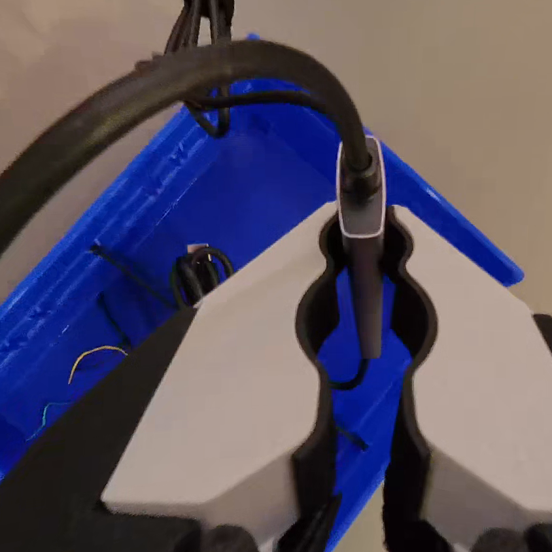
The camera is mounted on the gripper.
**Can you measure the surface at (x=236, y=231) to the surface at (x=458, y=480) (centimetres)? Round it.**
33

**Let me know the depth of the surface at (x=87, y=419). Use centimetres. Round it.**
8

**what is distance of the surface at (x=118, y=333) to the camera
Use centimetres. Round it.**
38

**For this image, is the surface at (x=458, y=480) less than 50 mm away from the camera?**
Nope

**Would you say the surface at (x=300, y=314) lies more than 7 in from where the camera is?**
Nope

